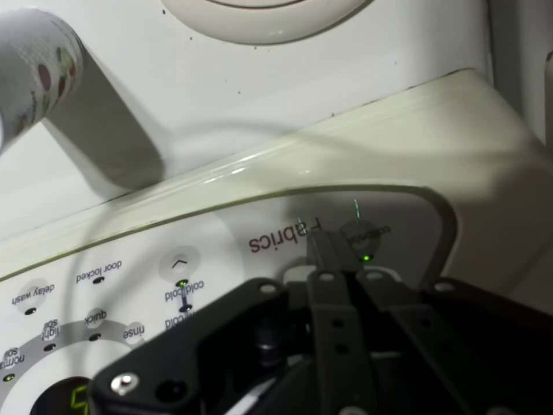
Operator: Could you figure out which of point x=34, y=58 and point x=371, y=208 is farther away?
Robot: point x=371, y=208
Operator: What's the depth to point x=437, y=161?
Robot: approximately 190 millimeters
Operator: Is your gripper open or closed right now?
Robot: It looks closed
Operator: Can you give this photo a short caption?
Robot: A black robot gripper reaches over the control panel of a washing machine, seen upside down.
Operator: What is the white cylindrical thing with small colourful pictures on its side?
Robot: A can or similar cylindrical container
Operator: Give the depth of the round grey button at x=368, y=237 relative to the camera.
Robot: approximately 178 millimeters
